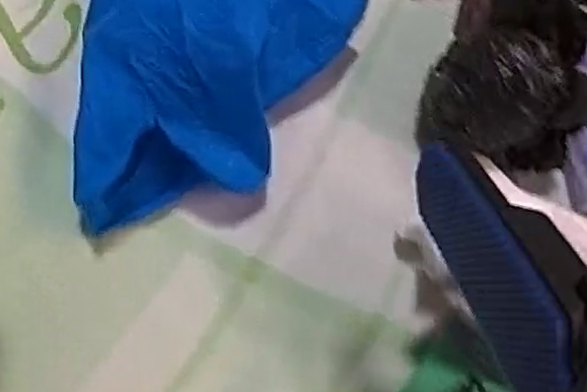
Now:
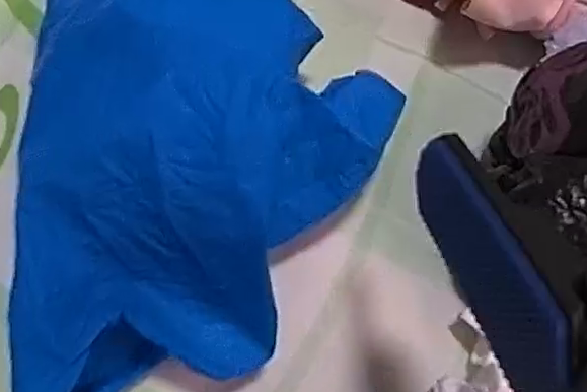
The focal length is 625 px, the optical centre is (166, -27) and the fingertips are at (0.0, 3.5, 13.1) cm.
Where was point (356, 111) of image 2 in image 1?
out of view
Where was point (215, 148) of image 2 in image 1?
[223, 12]
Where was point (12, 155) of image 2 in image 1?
[75, 51]
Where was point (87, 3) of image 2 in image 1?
out of view
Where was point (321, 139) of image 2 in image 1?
[299, 12]
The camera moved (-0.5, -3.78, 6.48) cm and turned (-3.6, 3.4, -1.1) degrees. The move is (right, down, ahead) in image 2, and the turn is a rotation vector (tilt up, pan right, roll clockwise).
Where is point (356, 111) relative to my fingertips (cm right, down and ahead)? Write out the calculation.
Match in image 1: out of view, so can't triangulate
Depth by eye: about 15.1 cm
Right of the camera: about 4.8 cm
Down from the camera: about 3.5 cm
Offset = (right, down, depth) - fingertips = (4.8, 3.5, 15.1) - (0.0, 3.5, 13.1) = (4.8, 0.0, 2.0) cm
Would the fingertips close on that exact spot? no
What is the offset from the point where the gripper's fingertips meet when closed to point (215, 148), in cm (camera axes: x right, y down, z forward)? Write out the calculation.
Match in image 1: (223, 12)
Lens distortion: small
With the camera's turn undone = (223, 12) rotated by (3.6, -3.4, 1.1) degrees = (185, -27)
Disparity in y = -27 - 148 = -175 px
Pixels from centre = -27 - (-27) = 0 px
Depth = (focal length * move down - pixels from centre * move ahead) / disparity = (625 * (-3.78) - 0 * 6.48) / (-175) = (-2362.5 - 0) / (-175) = -2362.5 / (-175) = 13.5 cm
Right of the camera = (x - centre x) * depth / focal length = (215 - 166) * 13.5 / 625 = 1.1 cm
Down from the camera = (y - centre y) * depth / focal length = (148 - (-27)) * 13.5 / 625 = 3.8 cm
Offset = (right, down, depth) - fingertips = (1.1, 3.8, 13.5) - (0.0, 3.5, 13.1) = (1.1, 0.3, 0.4) cm
Would the fingertips close on that exact spot? yes
